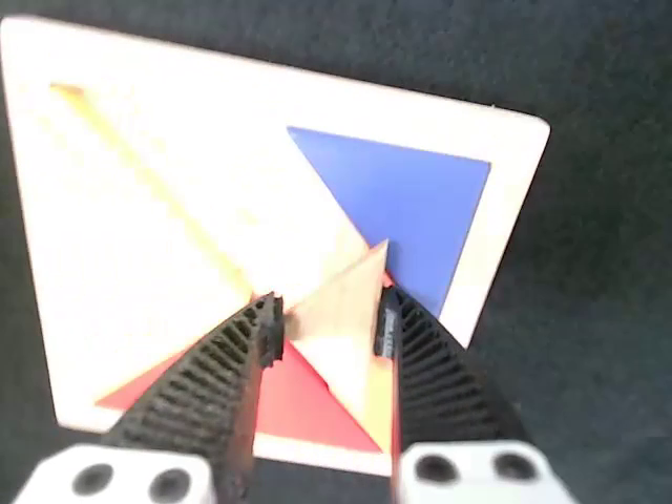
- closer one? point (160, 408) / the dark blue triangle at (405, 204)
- point (160, 408)
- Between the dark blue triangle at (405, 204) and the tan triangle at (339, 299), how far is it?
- about 3.1 centimetres
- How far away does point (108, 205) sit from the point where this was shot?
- about 12.6 centimetres
